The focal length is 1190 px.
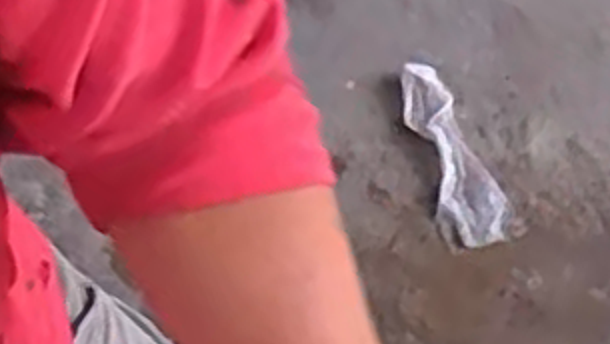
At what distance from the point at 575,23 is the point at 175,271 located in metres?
1.392

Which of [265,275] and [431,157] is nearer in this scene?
[265,275]

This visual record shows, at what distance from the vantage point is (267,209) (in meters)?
0.451

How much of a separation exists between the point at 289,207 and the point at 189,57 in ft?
0.242

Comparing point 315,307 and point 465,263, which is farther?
point 465,263

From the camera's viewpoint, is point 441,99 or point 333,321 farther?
point 441,99

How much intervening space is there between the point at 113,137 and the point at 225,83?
46 mm

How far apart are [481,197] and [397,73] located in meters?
0.224

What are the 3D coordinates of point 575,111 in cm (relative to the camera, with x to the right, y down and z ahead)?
(38.4, -8.7, 167.8)

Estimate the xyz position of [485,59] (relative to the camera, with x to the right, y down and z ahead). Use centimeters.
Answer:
(26.1, -16.4, 172.1)

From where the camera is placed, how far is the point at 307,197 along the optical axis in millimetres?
459

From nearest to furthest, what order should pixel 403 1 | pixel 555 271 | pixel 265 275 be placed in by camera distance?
pixel 265 275
pixel 555 271
pixel 403 1

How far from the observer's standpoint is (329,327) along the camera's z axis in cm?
44.3

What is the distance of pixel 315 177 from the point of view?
46.4cm

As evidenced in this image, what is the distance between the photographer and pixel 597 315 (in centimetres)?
150.6

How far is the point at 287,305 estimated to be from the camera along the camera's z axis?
439 millimetres

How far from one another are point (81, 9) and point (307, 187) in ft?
0.487

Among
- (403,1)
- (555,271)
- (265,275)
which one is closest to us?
(265,275)

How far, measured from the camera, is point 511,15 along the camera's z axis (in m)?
1.755

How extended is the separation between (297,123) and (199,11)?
79 millimetres

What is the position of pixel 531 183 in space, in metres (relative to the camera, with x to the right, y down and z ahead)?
(0.312, 0.015, 1.626)

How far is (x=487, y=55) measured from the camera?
172.1cm

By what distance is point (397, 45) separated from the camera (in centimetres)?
173.6
